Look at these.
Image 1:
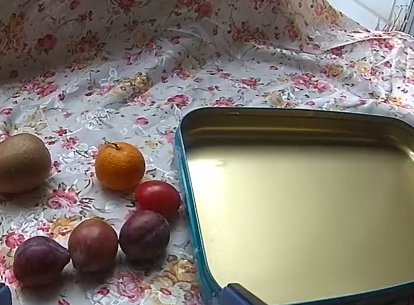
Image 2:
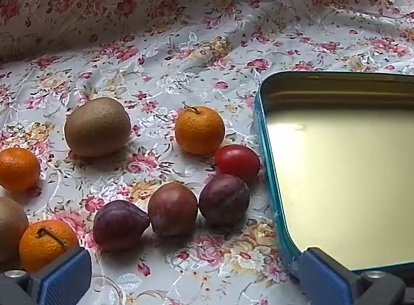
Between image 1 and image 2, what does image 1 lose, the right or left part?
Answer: left
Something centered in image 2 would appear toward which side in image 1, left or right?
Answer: left
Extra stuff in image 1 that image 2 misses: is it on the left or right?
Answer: right
